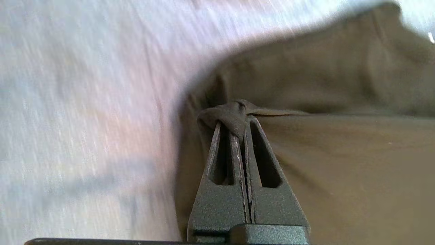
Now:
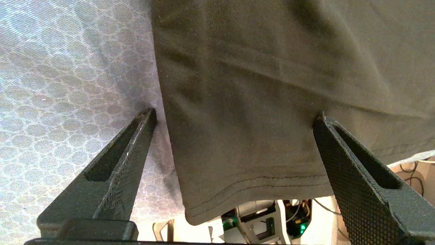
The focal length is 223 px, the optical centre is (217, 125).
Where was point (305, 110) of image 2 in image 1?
out of view
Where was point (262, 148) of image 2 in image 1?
out of view
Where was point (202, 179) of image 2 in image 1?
out of view
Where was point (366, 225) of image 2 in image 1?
on the gripper
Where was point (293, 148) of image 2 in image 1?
out of view
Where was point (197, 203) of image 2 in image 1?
out of view
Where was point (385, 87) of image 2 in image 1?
out of view
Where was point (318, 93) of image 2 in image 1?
out of view
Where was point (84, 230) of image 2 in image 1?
on the gripper
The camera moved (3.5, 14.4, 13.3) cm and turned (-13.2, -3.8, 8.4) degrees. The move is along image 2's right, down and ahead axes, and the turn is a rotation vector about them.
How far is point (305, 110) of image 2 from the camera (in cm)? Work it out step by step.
Match in image 1: out of view, so can't triangulate
Depth by eye ~ 15.2 cm
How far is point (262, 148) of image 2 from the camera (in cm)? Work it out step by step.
Match in image 1: out of view, so can't triangulate
Depth by eye ~ 15.2 cm
